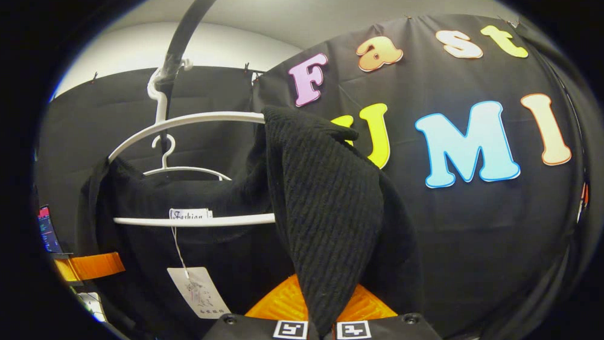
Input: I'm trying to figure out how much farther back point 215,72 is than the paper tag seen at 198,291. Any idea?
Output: 986 mm farther.
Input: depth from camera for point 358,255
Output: Roughly 75 mm from the viewpoint.
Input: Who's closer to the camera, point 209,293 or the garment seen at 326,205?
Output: The garment seen at 326,205 is closer.
